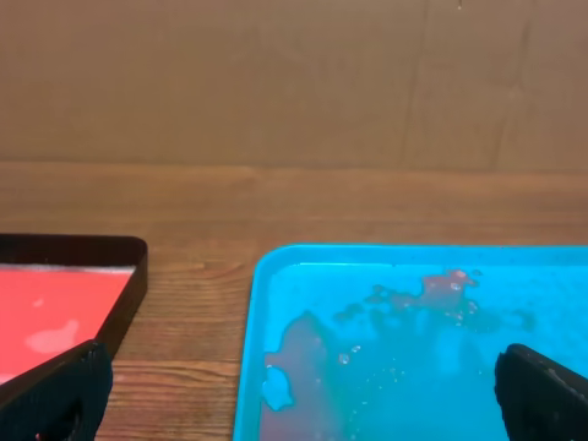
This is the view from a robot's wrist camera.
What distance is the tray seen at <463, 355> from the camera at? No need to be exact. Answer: approximately 30 centimeters
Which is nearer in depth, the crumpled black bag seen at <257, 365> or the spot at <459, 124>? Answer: I can't find the crumpled black bag in this picture.
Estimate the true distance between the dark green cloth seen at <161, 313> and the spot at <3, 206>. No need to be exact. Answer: This photo doesn't show any dark green cloth.
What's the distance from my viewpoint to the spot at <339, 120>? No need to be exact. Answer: approximately 58 centimeters
